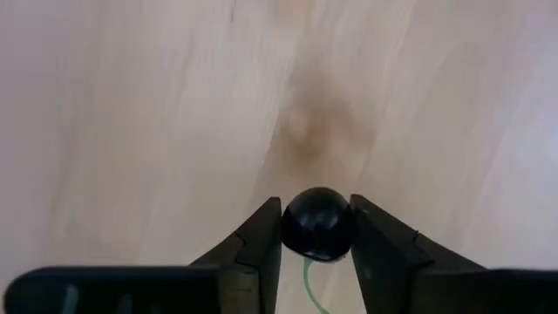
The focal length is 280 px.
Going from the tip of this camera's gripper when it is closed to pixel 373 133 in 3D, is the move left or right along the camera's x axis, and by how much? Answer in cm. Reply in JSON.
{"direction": "right", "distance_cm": 2.9}

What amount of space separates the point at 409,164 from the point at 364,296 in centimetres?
6.7

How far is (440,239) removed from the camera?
0.394ft

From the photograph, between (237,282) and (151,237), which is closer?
(237,282)

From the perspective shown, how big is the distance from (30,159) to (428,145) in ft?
0.555

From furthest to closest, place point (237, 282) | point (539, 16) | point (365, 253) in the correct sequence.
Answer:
point (539, 16), point (365, 253), point (237, 282)

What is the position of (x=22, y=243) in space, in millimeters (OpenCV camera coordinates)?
(-112, 36, 120)

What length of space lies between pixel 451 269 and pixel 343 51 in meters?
0.092

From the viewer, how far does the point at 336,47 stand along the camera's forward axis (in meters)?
0.118

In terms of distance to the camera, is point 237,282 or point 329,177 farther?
point 329,177

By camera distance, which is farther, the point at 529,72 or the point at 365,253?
the point at 529,72

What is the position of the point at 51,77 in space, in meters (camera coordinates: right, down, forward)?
(-0.097, -0.035, 0.118)

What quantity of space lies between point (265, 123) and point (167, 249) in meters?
0.068

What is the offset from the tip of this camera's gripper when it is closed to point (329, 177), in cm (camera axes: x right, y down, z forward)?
(1.0, -1.2, 1.0)

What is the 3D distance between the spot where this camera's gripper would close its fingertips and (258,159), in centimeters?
2.9

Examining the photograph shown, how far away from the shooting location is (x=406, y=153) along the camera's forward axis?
119 mm

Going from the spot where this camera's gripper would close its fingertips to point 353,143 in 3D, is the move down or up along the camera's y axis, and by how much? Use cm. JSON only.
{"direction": "up", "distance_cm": 2.6}

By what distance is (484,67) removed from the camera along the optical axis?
118 millimetres

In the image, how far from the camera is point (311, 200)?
0.084m

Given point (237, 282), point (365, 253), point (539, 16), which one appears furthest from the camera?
point (539, 16)

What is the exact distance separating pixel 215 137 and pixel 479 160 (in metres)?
0.113

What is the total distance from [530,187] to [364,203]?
3.29 inches

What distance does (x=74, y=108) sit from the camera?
11.9 centimetres

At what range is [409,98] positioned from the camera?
118mm

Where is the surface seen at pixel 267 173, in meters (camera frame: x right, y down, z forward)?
(-0.006, 0.005, 0.119)

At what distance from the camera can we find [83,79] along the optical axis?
11.8 cm

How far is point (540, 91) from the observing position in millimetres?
118
